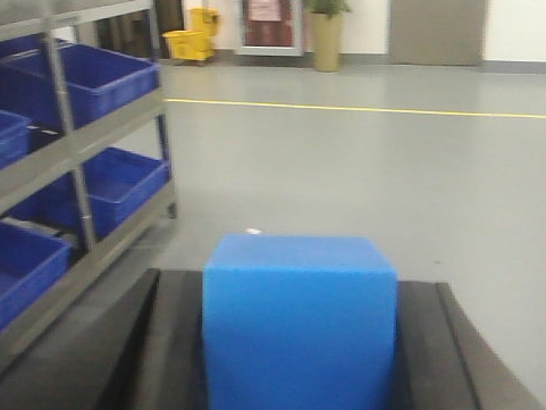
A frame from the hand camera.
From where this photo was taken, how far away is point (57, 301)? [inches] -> Close to 64.5 in.
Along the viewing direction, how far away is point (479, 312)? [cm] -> Roughly 173.2 cm from the viewpoint.
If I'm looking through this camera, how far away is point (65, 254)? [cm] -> Depth: 162.7 cm.
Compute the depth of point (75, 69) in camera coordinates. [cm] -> 209.0 cm from the camera.
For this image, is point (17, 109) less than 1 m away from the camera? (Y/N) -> N
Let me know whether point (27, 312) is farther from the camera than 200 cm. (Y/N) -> N
